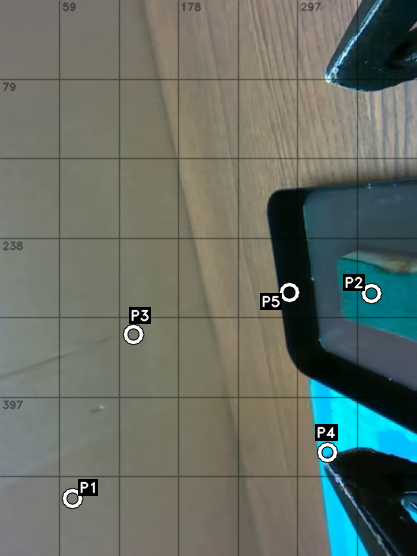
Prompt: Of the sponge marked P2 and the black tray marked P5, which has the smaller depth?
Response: The sponge.

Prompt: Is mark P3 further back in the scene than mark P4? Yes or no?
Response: Yes.

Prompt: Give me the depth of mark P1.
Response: 582 mm.

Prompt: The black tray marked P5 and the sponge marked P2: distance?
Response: 105 mm.

